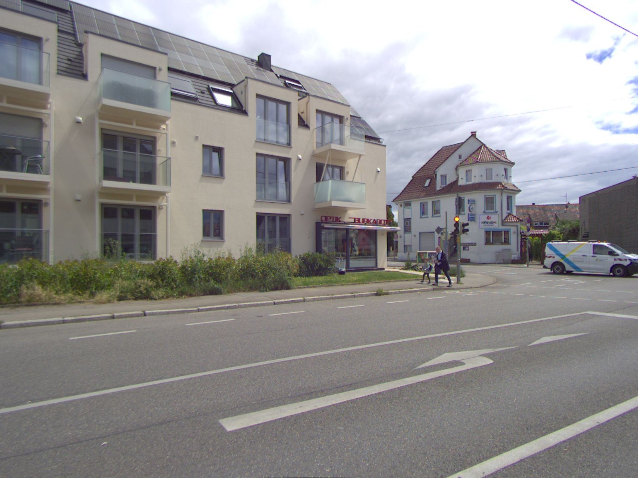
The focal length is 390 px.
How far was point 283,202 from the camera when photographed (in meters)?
19.7

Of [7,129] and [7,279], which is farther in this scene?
[7,129]

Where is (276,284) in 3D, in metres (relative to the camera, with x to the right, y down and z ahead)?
(-1.50, 1.56, 13.87)

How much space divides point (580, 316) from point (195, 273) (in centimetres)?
1038

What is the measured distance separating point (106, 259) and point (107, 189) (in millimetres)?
3090

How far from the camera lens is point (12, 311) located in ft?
27.7

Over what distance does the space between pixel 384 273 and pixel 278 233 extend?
5.55 m

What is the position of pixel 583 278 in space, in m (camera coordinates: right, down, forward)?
(13.27, 1.91, 20.02)

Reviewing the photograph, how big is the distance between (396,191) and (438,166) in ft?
20.6

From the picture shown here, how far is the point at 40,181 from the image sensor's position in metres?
12.9

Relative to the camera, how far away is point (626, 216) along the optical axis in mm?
38874

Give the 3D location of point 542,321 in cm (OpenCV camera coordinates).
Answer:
(466, 165, 827)

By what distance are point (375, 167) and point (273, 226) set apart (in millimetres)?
7855

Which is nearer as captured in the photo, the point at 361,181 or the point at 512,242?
the point at 361,181

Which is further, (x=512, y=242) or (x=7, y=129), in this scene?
(x=512, y=242)

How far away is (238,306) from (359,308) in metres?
3.20

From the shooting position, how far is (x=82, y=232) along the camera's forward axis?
14.3 metres

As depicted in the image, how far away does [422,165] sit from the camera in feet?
160

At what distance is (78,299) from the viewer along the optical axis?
10089 millimetres

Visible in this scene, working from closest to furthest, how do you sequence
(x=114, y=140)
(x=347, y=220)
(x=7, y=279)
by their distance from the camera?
1. (x=7, y=279)
2. (x=114, y=140)
3. (x=347, y=220)

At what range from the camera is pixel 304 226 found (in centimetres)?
2041

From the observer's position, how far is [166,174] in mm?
15429

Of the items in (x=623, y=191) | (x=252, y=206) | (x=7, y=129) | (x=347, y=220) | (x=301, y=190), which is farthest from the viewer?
(x=623, y=191)
